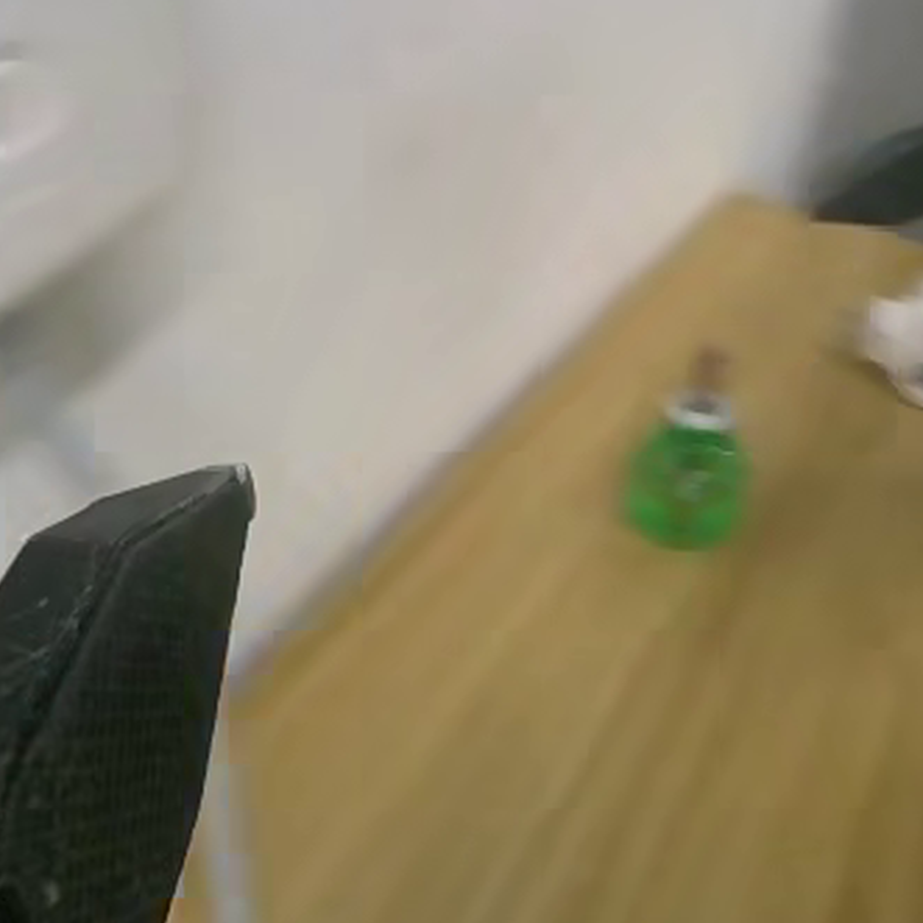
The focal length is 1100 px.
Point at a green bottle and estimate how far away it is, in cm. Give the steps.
Location: (687, 478)
Edge pixels: (645, 441), (741, 455)
Span in pixels = sqrt((741 - 645)^2 + (455 - 441)^2) = 97 px
Actual span ≈ 3.6 cm
Distance = focal length * actual span / span in pixels = 1100 * 3.6 / 97 = 40.8 cm
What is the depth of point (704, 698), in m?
0.348
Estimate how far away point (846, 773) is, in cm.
32.8
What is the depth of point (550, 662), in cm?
35.9
